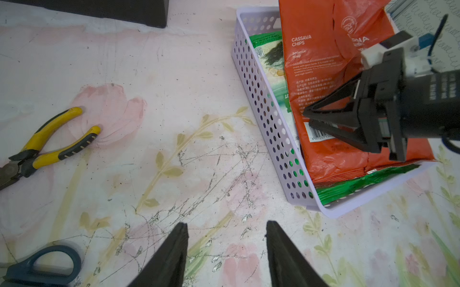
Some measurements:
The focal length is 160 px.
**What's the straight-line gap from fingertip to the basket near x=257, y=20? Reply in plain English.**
Distance from the claw tips to the basket near x=257, y=20 is estimated at 13.8 in.

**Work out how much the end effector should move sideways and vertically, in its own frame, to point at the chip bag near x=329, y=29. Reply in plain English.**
Aligning the claw with the chip bag near x=329, y=29 in the tool frame takes 6.4 in to the right and 4.7 in up.

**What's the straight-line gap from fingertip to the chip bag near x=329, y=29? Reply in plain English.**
Distance from the claw tips to the chip bag near x=329, y=29 is estimated at 12.2 in.

